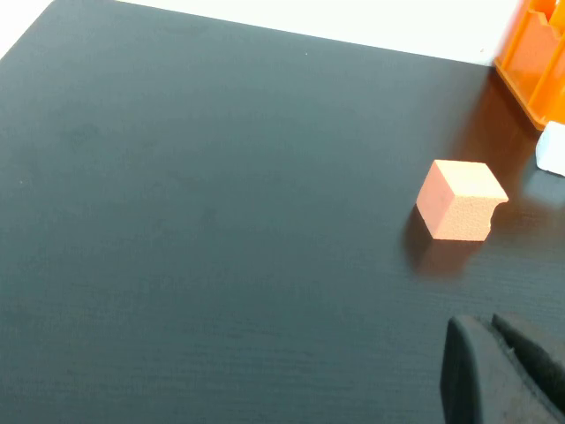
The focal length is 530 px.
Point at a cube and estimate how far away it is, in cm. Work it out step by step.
Position in the image: (550, 150)
Opposite edges: (550, 121), (550, 171)
Apparent size = 171 - 121 = 50 px
Real size ~ 4.1 cm
Distance from the camera = focal length * real size / apparent size = 530 * 4.1 / 50 = 43.5 cm
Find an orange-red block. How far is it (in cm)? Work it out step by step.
Position in the image: (460, 196)
Opposite edges: (418, 198), (499, 203)
Apparent size = sqrt((499 - 418)**2 + (203 - 198)**2) = 81 px
Real size ~ 5.2 cm
Distance from the camera = focal length * real size / apparent size = 530 * 5.2 / 81 = 34.0 cm
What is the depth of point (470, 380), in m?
0.083
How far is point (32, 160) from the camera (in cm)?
33.2
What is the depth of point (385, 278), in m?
0.307
